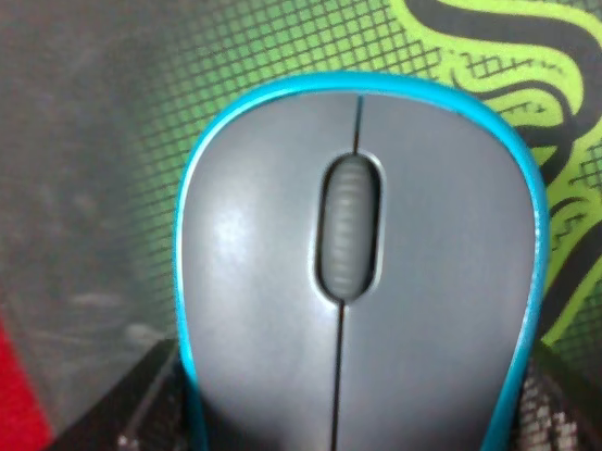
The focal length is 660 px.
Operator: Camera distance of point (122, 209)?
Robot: Roughly 19.2 cm from the viewpoint.
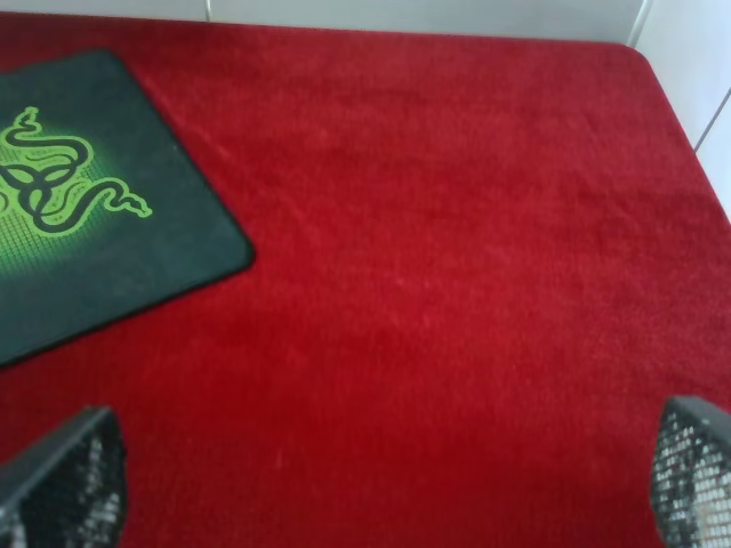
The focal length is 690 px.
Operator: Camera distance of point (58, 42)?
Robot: Roughly 59.6 cm from the viewpoint.
